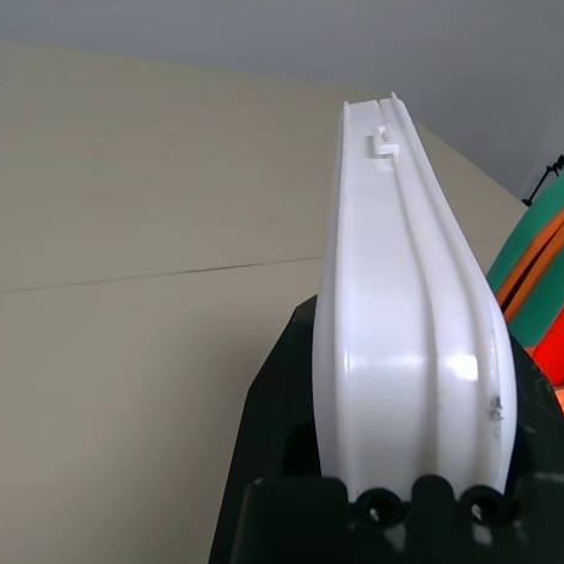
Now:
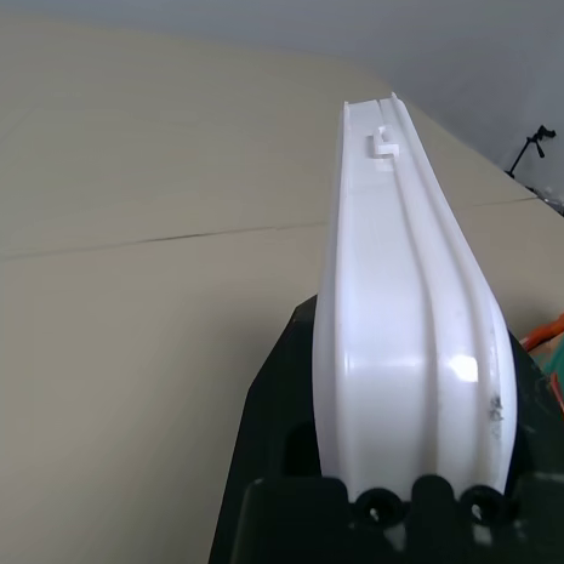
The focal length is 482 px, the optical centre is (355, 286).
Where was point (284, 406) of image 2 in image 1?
on the gripper
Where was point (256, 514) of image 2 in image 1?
on the gripper
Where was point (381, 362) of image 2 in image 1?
moved
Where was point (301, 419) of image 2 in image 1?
on the gripper
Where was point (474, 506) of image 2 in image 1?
on the gripper
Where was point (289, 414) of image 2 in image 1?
on the gripper
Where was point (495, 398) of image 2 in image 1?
on the gripper
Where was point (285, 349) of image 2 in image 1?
on the gripper
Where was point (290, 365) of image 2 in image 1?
on the gripper
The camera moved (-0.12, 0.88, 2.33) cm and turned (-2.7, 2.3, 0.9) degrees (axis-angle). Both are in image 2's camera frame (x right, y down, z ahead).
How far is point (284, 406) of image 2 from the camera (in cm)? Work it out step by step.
Match in image 1: it moves with the camera, so can't triangulate
Depth ≈ 8.0 cm
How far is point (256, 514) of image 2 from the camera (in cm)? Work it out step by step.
Match in image 1: it moves with the camera, so can't triangulate
Depth ≈ 6.1 cm
